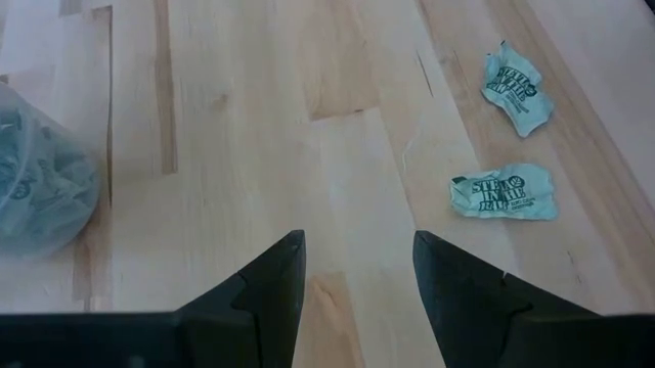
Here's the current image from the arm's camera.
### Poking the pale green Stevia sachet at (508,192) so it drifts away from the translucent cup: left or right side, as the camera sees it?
left

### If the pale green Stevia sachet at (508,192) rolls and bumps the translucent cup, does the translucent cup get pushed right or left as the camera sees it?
left

